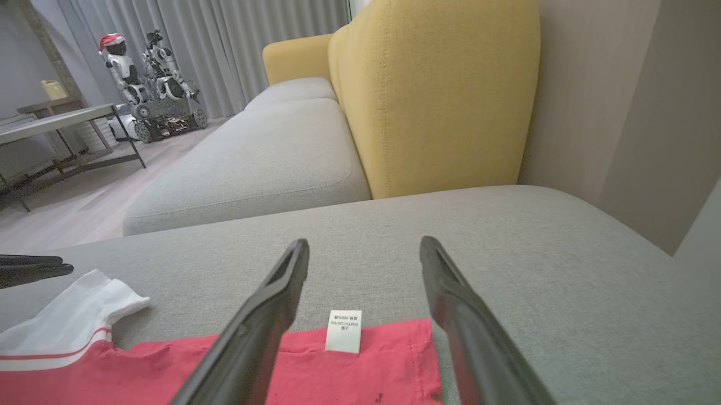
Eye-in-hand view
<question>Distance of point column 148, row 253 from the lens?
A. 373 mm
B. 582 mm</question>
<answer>A</answer>
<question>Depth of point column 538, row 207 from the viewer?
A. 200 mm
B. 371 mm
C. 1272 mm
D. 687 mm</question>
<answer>B</answer>
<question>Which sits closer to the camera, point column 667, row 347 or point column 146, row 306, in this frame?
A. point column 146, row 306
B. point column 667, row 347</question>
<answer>B</answer>
